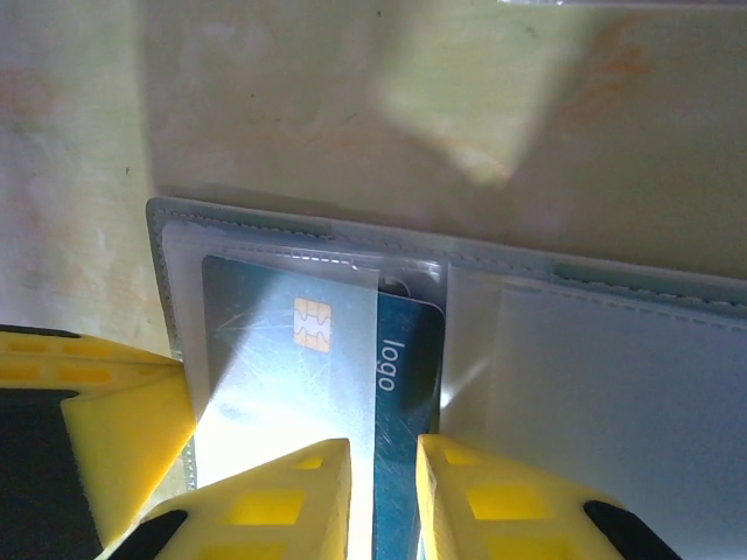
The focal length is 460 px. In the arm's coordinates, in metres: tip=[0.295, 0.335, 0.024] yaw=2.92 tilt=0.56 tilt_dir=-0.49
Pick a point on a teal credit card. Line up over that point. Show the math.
Teal credit card: at (409, 350)
Spot straight below the gripper: (395, 447)
Gap right in the image ~ 0.003 m
Gap up in the image ~ 0.023 m
Image right, in the arm's axes = (cos(yaw), sin(yaw)) = (cos(2.92), sin(2.92)) = (-0.976, 0.220)
Image up, in the arm's axes = (-sin(yaw), cos(yaw)) = (-0.220, -0.976)
Move = gap right * image right + gap up * image up = 0.003 * (-0.976, 0.220) + 0.023 * (-0.220, -0.976) = (-0.008, -0.022) m
Goal = tip + move = (0.295, 0.335) + (-0.008, -0.022) = (0.287, 0.313) m
Length of the move = sqrt((-0.008)**2 + (-0.022)**2) = 0.023 m
Lined up already (within 0.02 m)? 0.023 >= 0.02, so no
